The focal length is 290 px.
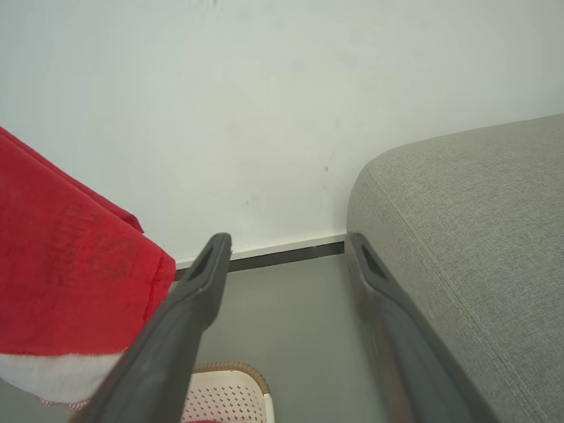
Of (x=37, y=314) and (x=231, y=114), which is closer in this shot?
(x=37, y=314)

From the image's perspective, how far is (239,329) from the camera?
0.613m

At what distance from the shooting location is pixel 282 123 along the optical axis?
1.916 feet

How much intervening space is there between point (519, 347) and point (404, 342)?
7.45 inches

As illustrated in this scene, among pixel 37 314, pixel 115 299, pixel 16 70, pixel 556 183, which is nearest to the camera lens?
pixel 37 314

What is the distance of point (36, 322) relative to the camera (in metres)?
0.174

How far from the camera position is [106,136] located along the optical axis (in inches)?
23.30

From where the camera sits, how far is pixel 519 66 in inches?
20.68

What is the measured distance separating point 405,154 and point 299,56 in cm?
26.7

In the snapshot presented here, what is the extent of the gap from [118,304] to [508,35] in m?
0.737

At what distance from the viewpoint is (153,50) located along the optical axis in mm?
522

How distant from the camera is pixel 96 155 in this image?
0.611 meters

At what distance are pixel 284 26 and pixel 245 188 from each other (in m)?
0.318

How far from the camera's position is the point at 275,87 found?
0.552 meters

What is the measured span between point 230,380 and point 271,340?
17.6cm

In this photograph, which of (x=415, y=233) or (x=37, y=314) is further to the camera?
(x=415, y=233)

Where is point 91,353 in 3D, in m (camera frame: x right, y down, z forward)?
(-0.139, 0.103, 0.199)

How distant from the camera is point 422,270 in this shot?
0.894 feet

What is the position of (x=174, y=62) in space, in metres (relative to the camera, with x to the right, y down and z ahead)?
(-0.193, -0.268, 0.532)

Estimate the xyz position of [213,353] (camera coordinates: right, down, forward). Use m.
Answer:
(-0.145, 0.300, 0.577)

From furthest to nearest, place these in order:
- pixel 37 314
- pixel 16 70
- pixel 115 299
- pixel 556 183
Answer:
pixel 16 70, pixel 556 183, pixel 115 299, pixel 37 314

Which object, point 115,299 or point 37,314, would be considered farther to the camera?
point 115,299

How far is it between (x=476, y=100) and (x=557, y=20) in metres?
0.187
